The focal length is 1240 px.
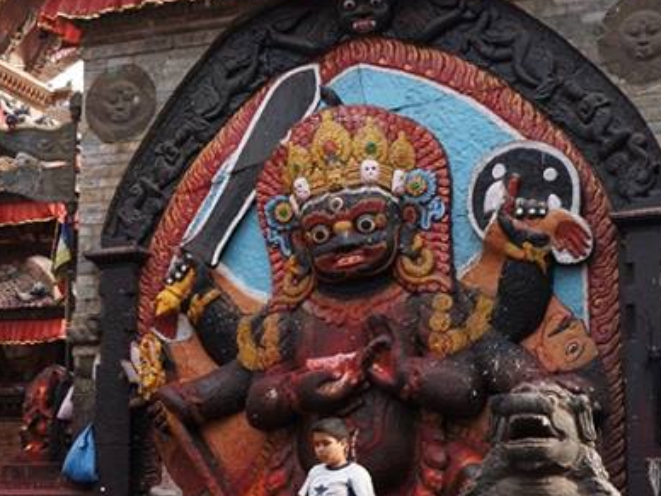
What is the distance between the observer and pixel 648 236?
9395 mm

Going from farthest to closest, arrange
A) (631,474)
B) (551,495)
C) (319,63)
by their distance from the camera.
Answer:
1. (319,63)
2. (631,474)
3. (551,495)

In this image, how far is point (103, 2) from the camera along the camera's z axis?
37.9ft

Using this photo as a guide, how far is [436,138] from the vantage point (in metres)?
10.2

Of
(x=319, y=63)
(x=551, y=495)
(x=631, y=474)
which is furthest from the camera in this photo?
(x=319, y=63)

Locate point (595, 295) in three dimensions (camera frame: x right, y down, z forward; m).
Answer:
(2.00, 0.37, 9.49)

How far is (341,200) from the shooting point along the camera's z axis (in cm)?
1001

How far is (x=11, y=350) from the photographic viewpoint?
14439 mm

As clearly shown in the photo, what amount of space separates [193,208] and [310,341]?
185 centimetres

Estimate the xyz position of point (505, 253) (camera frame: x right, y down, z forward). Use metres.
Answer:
(1.35, 0.05, 9.74)

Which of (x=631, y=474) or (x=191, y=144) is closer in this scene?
(x=631, y=474)

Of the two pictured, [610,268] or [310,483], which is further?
[610,268]

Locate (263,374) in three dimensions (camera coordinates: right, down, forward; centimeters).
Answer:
(-56, 104, 1015)

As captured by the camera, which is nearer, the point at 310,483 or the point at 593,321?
the point at 310,483

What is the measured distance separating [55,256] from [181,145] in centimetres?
239

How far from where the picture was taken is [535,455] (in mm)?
6812

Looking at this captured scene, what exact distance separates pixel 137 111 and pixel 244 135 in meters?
1.18

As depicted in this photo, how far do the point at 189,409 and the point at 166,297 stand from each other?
3.56 feet

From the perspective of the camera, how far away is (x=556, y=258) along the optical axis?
960 cm

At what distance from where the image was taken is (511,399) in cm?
697

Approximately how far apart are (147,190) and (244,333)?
181 centimetres

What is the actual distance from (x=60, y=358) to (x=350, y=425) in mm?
5649

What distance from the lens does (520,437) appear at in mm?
6942
